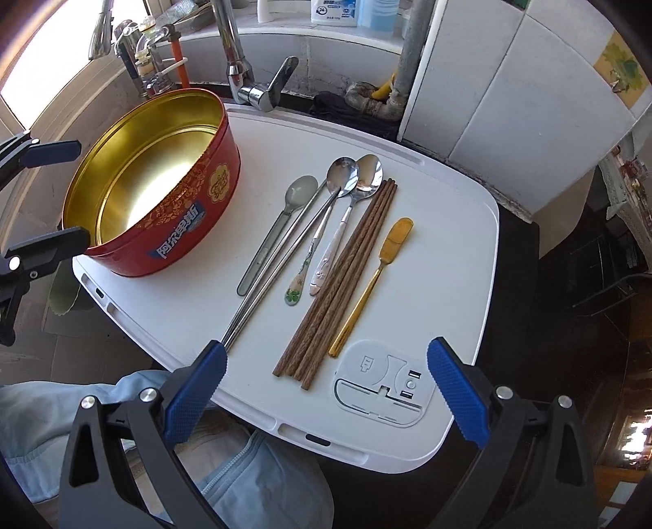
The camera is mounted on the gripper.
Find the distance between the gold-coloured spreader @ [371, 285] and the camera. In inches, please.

9.7 inches.

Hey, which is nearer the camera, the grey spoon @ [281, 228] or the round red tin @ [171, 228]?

The round red tin.

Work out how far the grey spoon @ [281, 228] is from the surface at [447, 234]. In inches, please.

7.6 inches.

